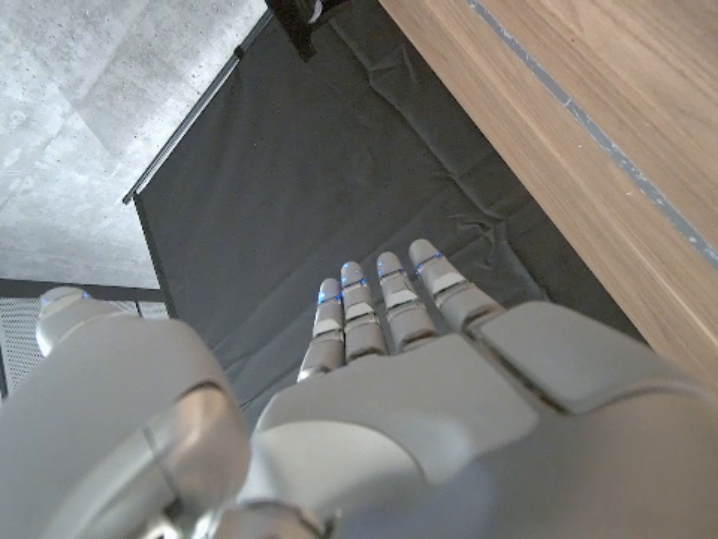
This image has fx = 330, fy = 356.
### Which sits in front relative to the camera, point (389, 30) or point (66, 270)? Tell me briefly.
Point (389, 30).

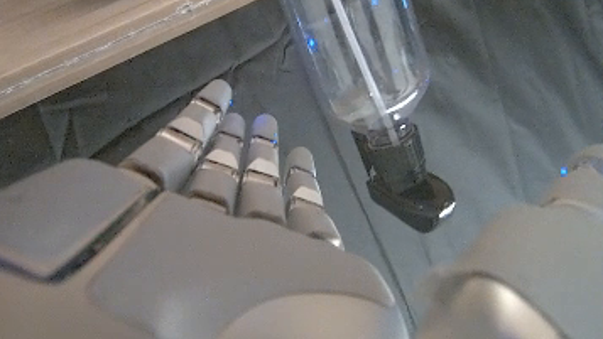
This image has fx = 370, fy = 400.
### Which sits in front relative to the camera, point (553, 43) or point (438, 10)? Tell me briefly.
Point (438, 10).

